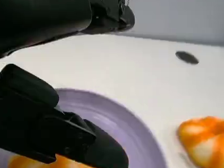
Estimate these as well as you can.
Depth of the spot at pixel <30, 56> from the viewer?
0.346 meters.

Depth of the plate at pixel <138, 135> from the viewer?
0.265 meters.

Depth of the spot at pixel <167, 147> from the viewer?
0.284 meters.

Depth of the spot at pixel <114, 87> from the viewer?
0.343 meters.

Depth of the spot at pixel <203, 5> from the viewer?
0.468 meters.

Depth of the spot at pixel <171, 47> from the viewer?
0.504 meters.

